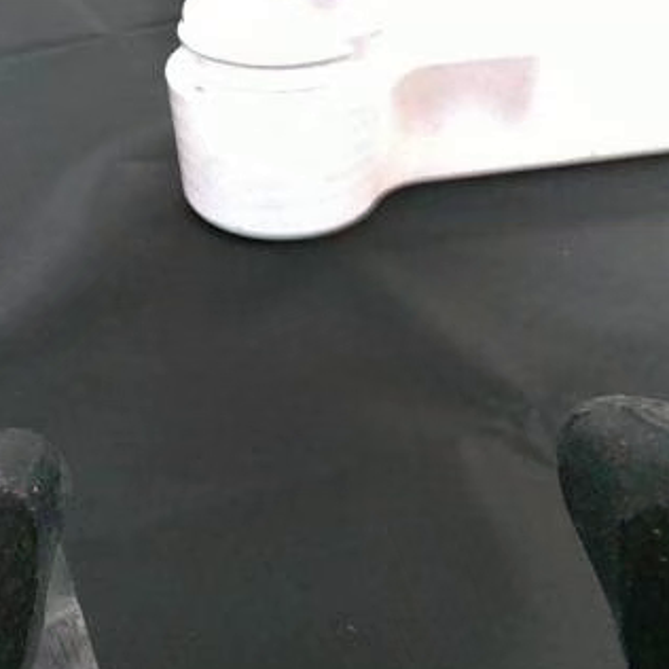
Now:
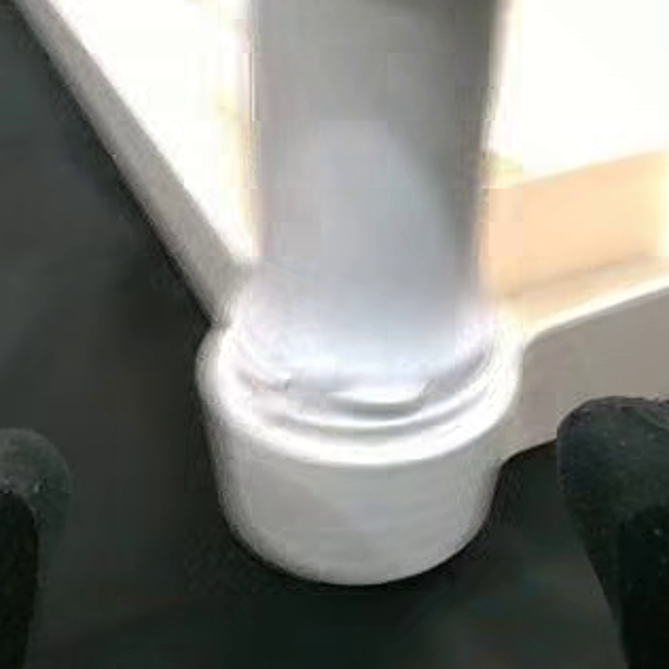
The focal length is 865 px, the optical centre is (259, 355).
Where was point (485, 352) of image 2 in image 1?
moved
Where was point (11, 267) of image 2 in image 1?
[93, 152]
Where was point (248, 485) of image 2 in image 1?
moved
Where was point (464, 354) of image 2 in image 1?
moved
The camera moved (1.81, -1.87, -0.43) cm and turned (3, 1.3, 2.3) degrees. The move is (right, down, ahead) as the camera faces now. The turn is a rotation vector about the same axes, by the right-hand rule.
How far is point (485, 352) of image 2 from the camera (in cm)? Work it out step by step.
In image 1: it moved, so can't triangulate
Estimated depth ≈ 14.4 cm
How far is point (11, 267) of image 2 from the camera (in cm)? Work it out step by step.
In image 1: (93, 152)
Lens distortion: small
With the camera's turn undone = (93, 152) rotated by (-3, -1.3, -2.3) degrees = (67, 206)
Parallax in y = 206 − 267 = -61 px
Pixels from centre = 206 − 355 = -149 px
Depth = (focal length × move down − pixels from centre × move ahead) ÷ parallax = (865 × (-1.87) − (-149) × (-0.43)) ÷ (-61) = (-1617.55 − 64.07) ÷ (-61) = -1681.62 ÷ (-61) = 27.6 cm
